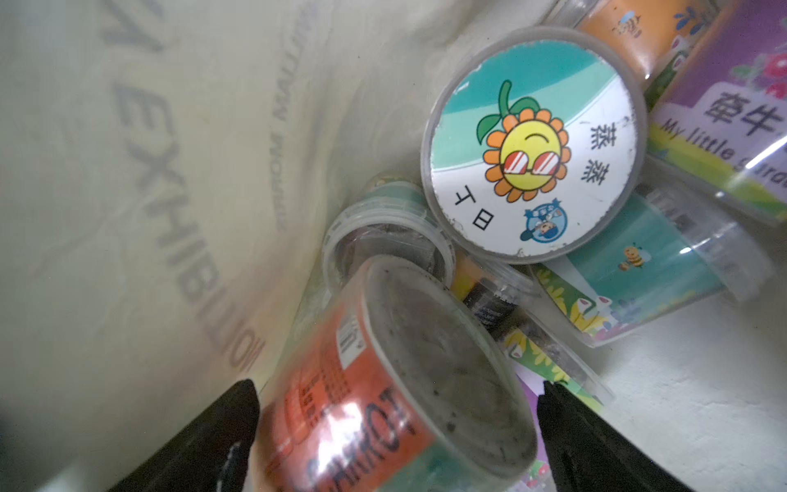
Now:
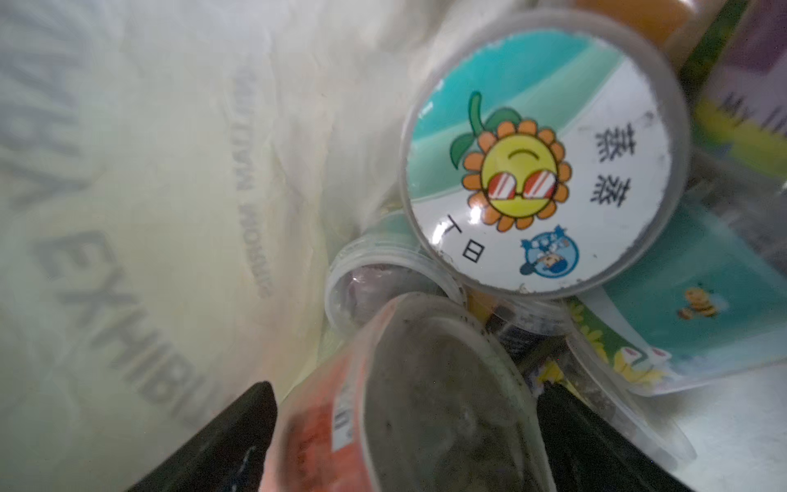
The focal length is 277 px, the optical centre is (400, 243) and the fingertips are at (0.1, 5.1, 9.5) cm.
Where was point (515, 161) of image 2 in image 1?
[530, 142]
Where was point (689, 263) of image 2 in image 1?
[631, 230]
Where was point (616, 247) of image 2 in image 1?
[594, 217]
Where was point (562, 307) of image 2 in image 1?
[532, 279]
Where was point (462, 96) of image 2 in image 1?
[495, 81]
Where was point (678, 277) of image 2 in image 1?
[622, 240]
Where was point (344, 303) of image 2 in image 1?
[339, 261]
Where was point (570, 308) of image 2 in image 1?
[539, 274]
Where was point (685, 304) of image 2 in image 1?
[624, 259]
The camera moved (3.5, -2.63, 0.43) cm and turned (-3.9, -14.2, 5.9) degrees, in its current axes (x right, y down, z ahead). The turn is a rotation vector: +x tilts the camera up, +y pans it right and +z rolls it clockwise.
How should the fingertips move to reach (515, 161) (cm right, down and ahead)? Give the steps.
In image 1: (530, 142)
Lens distortion: small
Without the rotation = (530, 142) rotated by (3.9, 14.2, -5.9) degrees = (618, 81)
Parallax in x = 618 − 515 = 103 px
Pixels from centre = 618 − 400 = 218 px
Depth = (focal length × move right − pixels from centre × move ahead) ÷ parallax = (277 × 3.5 − 218 × 0.43) ÷ 103 = (969.5 − 93.74) ÷ 103 = 875.76 ÷ 103 = 8.5 cm
Right of the camera ≈ 3.5 cm
Down from the camera ≈ -2.3 cm
Offset = (right, down, depth) − fingertips = (3.5, -2.3, 8.5) − (0.1, 5.1, 9.5) = (3.4, -7.4, -1.0) cm
Between the fingers? no
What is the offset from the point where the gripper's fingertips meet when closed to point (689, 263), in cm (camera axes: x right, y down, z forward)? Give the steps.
In image 1: (631, 230)
Lens distortion: small
Without the rotation = (631, 230) rotated by (3.9, 14.2, -5.9) degrees = (780, 168)
Parallax in y = 168 − 263 = -95 px
Pixels from centre = 168 − 243 = -75 px
Depth = (focal length × move down − pixels from centre × move ahead) ÷ parallax = (277 × (-2.63) − (-75) × 0.43) ÷ (-95) = (-728.51 − (-32.25)) ÷ (-95) = -696.26 ÷ (-95) = 7.3 cm
Right of the camera = (x − centre x) × depth ÷ focal length = (689 − 400) × 7.3 ÷ 277 = 7.6 cm
Down from the camera = (y − centre y) × depth ÷ focal length = (263 − 243) × 7.3 ÷ 277 = 0.5 cm
Offset = (right, down, depth) − fingertips = (7.6, 0.5, 7.3) − (0.1, 5.1, 9.5) = (7.5, -4.6, -2.2) cm
Between the fingers? no
